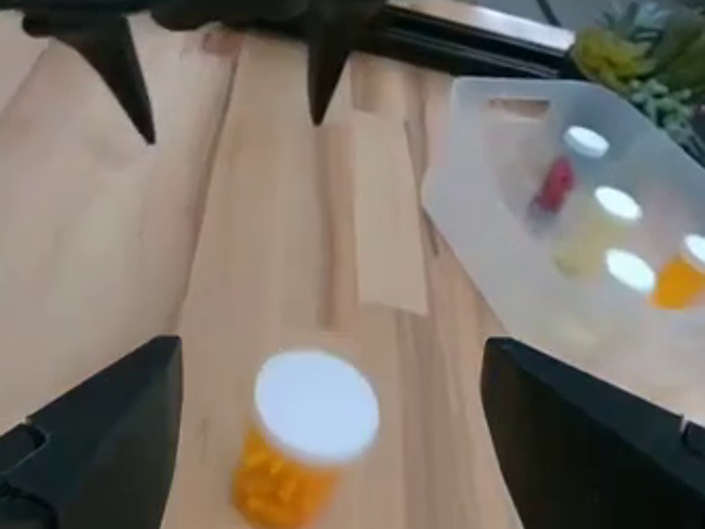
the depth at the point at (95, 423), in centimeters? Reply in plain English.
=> In camera coordinates, the point at (95, 423) has a depth of 7.1 cm.
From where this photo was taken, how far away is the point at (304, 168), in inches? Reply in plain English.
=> Seen from the camera, the point at (304, 168) lies at a depth of 17.7 in.
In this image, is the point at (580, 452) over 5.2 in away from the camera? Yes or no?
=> No.
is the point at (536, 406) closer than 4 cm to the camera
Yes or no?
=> No.
